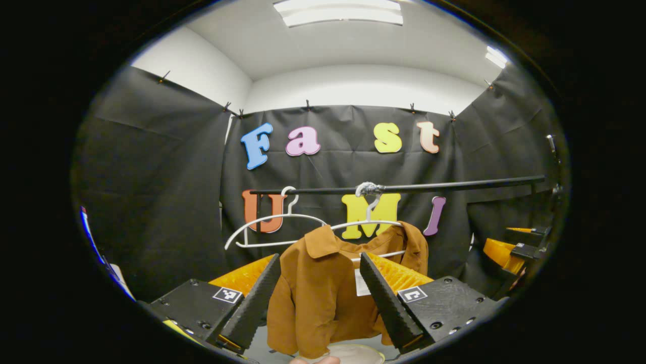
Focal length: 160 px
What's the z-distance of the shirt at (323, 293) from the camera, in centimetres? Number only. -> 26.4
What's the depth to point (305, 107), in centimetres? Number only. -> 107.6
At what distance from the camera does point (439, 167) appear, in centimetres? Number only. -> 83.6
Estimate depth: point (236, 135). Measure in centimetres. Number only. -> 104.5
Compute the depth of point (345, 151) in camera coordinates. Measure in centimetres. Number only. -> 95.1
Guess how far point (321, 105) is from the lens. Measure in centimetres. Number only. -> 106.3
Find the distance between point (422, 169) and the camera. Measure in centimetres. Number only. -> 84.8
